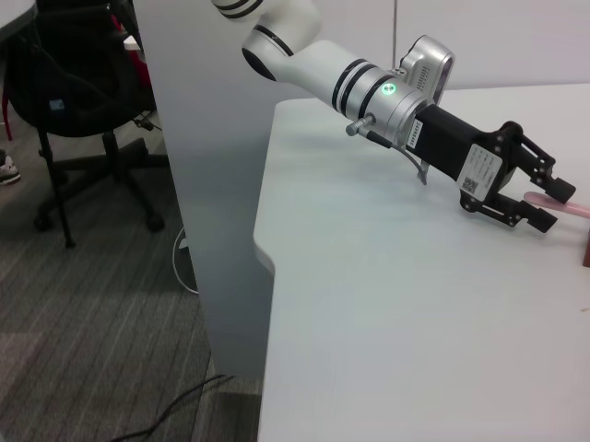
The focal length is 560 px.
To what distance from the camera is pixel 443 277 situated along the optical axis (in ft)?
1.498

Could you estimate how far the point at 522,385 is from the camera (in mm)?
359

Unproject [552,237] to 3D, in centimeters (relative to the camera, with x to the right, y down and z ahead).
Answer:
(22.2, 1.3, 49.7)

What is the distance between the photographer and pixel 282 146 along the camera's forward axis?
2.280 feet

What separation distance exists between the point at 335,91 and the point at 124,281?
132.9 centimetres

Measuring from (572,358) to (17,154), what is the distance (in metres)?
2.654

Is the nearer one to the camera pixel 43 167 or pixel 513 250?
pixel 513 250

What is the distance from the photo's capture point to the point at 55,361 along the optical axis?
4.736ft

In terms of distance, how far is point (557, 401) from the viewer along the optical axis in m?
0.348

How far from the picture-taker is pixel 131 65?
170.9cm

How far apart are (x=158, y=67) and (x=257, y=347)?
0.651m

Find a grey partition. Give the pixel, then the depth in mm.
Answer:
(198, 184), 1003 mm

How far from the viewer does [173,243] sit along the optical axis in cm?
187.1

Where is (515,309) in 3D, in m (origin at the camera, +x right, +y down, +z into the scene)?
(0.160, 0.065, 0.420)

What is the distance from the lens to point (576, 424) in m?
0.332

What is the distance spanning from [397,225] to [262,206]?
0.456ft

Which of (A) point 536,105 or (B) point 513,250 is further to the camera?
(A) point 536,105

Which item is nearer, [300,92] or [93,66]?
[300,92]

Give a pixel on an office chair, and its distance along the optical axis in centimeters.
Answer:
[83, 111], 176.1 centimeters
